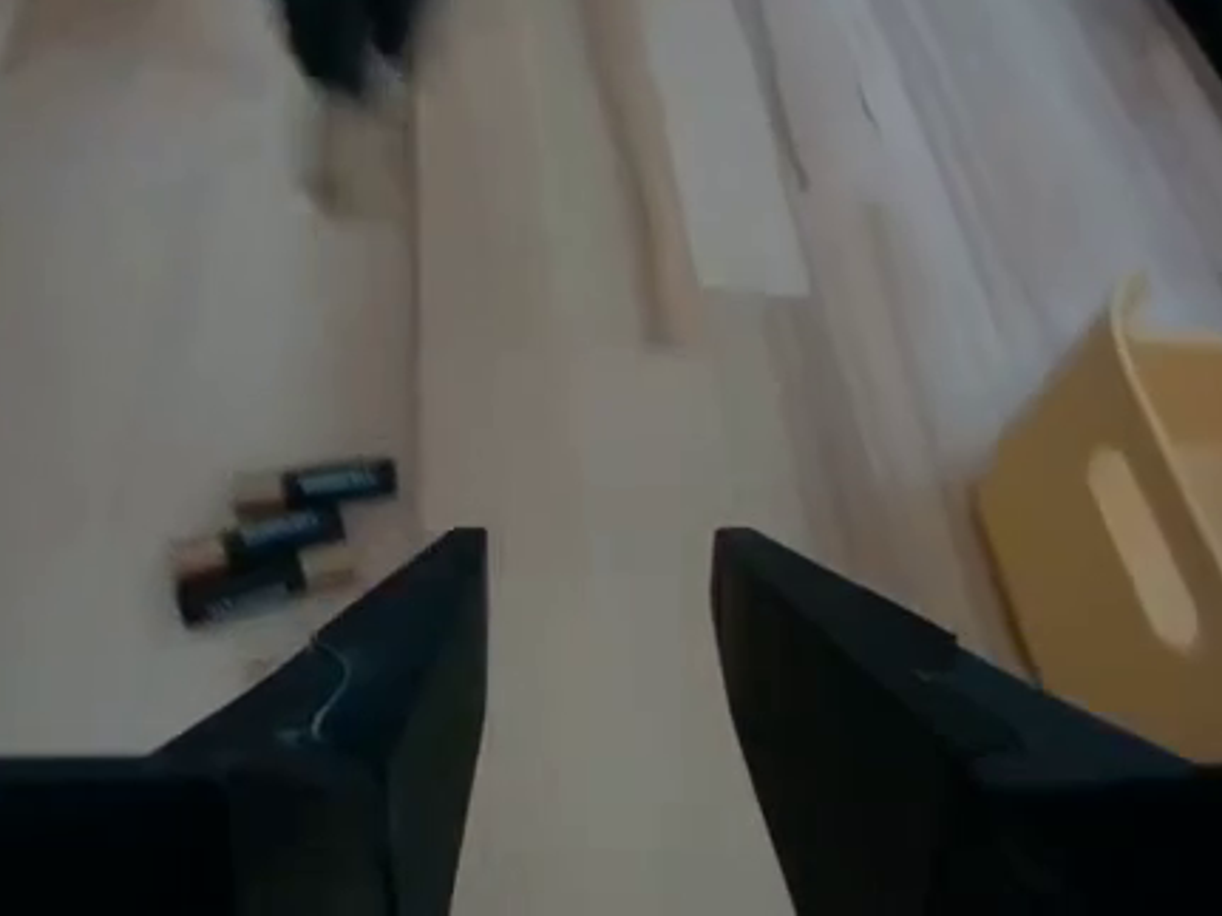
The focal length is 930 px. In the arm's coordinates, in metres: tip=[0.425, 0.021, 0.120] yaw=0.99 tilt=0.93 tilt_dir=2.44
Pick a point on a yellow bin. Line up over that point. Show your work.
Yellow bin: pixel (1169, 494)
Going straight down, the gripper lands at: (459, 777)
Offset right in the picture ≈ 0.147 m
Offset up in the picture ≈ 0.051 m
Picture right, in the arm's axes = (cos(yaw), sin(yaw)) = (cos(0.99), sin(0.99)) = (0.549, 0.836)
Picture up, in the arm's axes = (-sin(yaw), cos(yaw)) = (-0.836, 0.549)
Move = offset right × picture right + offset up × picture up = 0.147 × (0.549, 0.836) + 0.051 × (-0.836, 0.549) = (0.038, 0.151) m
Target = tip + move = (0.425, 0.021) + (0.038, 0.151) = (0.463, 0.172) m
Distance to move = √(0.038² + 0.151²) = 0.156 m
Already lined up (within 0.02 m)? 0.156 ≥ 0.02, so no
